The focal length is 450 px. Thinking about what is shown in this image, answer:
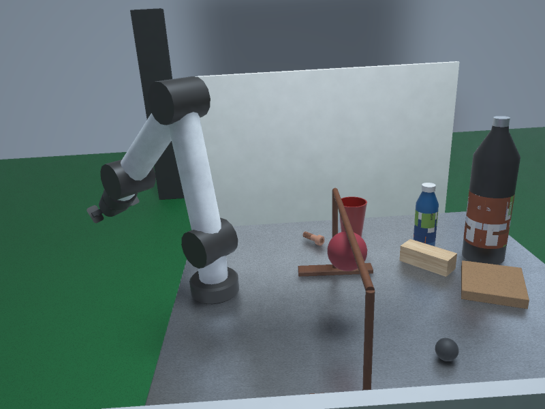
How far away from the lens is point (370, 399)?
0.447m

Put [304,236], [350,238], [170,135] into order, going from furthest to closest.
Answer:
1. [304,236]
2. [170,135]
3. [350,238]

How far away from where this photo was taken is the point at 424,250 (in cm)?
96.9

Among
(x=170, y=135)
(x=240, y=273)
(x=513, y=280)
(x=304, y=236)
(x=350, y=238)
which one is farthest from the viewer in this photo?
(x=304, y=236)

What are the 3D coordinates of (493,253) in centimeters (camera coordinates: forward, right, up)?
(95.9, 47.2, -10.4)

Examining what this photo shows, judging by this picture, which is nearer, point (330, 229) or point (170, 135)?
point (170, 135)

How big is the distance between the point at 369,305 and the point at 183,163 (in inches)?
16.91

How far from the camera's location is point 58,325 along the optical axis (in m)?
2.219

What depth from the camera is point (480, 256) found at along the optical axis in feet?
3.180

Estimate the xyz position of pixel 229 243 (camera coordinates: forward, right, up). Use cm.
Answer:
(87.6, -8.4, -7.6)

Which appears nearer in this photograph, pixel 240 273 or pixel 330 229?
pixel 240 273

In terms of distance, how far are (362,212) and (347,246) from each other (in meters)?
0.380

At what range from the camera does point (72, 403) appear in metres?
1.739

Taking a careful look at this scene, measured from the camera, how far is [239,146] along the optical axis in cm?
140.0

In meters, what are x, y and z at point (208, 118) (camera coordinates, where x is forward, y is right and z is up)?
(1.366, -0.194, 0.260)

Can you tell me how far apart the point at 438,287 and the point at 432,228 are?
0.582 feet

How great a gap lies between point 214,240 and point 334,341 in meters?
0.286

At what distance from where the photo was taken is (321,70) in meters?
1.327

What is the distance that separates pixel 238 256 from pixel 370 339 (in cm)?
52.7

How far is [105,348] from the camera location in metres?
2.036

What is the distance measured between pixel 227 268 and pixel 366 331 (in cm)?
39.6

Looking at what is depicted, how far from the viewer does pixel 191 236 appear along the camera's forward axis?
2.793 feet

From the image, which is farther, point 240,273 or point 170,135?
point 240,273
